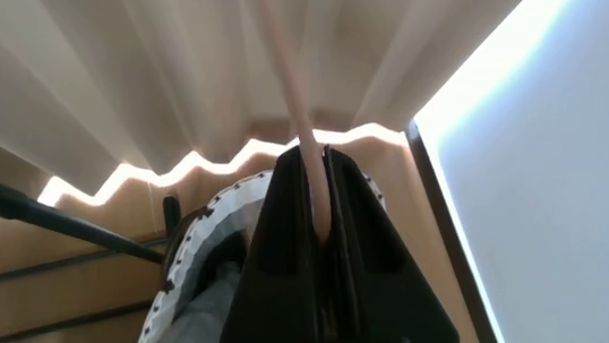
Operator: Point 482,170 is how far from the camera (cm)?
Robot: 89.3 cm, roughly.
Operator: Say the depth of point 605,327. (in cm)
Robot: Maybe 67.7 cm.
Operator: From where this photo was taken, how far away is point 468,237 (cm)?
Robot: Looks like 99.5 cm.
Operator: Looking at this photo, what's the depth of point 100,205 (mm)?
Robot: Roughly 968 mm.
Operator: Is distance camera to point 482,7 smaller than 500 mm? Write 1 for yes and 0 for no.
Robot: 0
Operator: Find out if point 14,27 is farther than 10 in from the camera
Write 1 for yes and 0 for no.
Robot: 1
